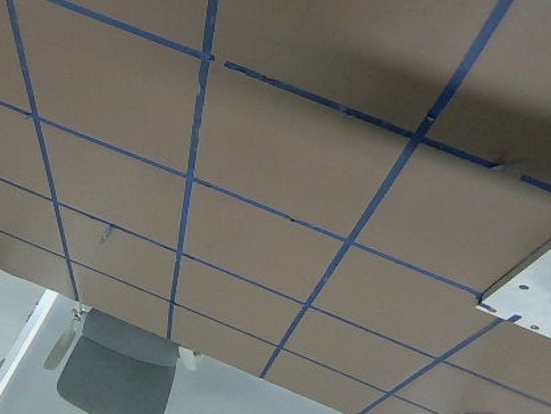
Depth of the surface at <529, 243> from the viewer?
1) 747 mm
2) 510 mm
1
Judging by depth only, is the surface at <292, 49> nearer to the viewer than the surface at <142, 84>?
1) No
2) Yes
2
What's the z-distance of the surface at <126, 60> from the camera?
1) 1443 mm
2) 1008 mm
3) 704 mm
3
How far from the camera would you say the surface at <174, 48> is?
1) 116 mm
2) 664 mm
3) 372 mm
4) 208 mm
2
